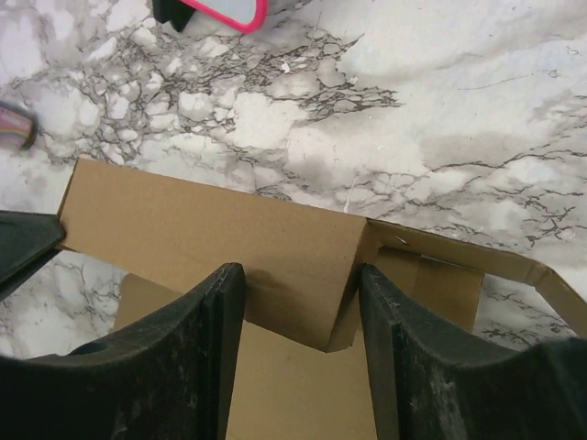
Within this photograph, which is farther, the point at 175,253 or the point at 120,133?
the point at 120,133

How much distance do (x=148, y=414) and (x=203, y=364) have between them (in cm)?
3.0

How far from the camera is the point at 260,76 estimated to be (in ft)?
0.96

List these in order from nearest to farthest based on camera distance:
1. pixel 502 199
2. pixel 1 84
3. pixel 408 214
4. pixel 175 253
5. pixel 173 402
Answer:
pixel 173 402 < pixel 175 253 < pixel 502 199 < pixel 408 214 < pixel 1 84

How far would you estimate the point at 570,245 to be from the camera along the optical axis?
0.602 feet

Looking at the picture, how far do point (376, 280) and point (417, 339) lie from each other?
45mm

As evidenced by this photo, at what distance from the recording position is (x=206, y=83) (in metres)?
0.32

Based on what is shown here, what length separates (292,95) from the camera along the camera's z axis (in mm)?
276

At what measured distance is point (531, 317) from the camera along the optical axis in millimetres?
187

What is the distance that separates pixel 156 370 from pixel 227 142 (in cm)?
24.5

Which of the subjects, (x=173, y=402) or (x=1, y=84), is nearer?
(x=173, y=402)

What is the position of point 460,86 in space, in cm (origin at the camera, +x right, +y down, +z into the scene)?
(9.5, -7.6, 22.0)

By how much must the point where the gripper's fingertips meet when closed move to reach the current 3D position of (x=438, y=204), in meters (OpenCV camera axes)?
(0.078, -0.028, 0.068)

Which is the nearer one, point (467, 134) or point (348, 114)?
point (467, 134)

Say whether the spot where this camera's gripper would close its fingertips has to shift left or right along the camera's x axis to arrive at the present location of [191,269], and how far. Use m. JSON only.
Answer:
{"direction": "left", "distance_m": 0.045}

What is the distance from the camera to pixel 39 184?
16.06 inches

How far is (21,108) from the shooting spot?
0.42 m

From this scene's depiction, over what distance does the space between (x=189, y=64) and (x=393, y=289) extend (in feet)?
0.94

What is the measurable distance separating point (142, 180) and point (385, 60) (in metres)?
0.16

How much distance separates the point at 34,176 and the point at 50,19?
0.18 metres

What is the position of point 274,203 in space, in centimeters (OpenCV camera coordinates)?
(-0.7, -0.6, 15.0)

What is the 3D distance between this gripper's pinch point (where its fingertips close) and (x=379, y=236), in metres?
0.03

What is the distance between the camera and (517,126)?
0.20 metres

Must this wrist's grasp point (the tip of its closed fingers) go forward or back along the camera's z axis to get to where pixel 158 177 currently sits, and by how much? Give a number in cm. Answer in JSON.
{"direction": "forward", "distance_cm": 4.2}

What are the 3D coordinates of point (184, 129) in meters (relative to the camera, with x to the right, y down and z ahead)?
(-0.086, -0.072, 0.321)

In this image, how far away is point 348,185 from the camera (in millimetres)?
245

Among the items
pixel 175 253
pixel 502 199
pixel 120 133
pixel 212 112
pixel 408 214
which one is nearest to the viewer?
pixel 175 253
